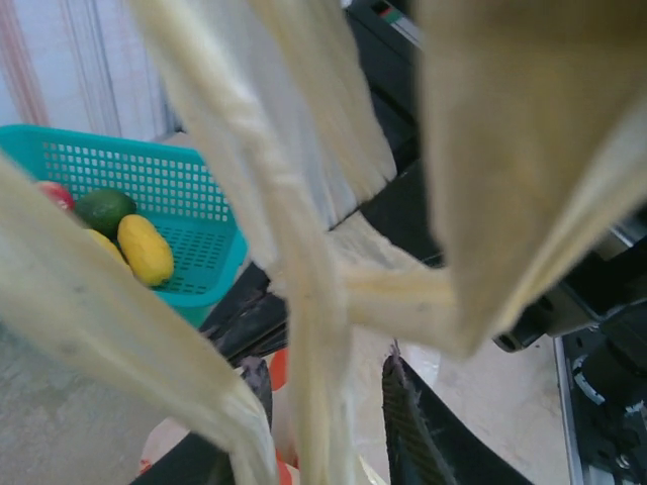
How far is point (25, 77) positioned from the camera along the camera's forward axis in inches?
20.16

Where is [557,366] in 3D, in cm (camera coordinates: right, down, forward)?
(28.9, 15.3, 47.3)

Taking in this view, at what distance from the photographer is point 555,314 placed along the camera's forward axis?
10.0 centimetres

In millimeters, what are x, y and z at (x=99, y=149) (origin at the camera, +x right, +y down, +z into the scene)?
(-294, -121, 522)

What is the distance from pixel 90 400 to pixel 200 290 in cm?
16.1

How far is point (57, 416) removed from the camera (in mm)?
347

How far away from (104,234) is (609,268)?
52.5cm

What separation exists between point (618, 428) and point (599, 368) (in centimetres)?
6.1

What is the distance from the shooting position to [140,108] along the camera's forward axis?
721 mm

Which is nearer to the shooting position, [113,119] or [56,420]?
[56,420]

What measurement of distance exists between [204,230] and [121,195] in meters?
0.12

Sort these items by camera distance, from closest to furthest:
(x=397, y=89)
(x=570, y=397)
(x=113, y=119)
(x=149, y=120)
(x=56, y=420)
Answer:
(x=397, y=89) → (x=56, y=420) → (x=570, y=397) → (x=113, y=119) → (x=149, y=120)

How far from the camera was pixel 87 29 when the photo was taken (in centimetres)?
57.1

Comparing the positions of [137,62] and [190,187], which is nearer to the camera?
[190,187]

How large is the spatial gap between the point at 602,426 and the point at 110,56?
82.5 centimetres

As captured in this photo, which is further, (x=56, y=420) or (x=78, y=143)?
(x=78, y=143)

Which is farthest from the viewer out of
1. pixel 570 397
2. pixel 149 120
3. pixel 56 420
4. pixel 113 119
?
pixel 149 120

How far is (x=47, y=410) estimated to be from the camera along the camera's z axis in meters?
0.35

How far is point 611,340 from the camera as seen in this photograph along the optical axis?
41.2 centimetres

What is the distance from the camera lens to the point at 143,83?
2.314 feet

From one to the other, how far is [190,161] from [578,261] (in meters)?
0.51

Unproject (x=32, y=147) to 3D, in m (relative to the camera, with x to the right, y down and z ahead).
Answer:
(-0.383, -0.124, 0.520)

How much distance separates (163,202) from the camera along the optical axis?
1.829 feet
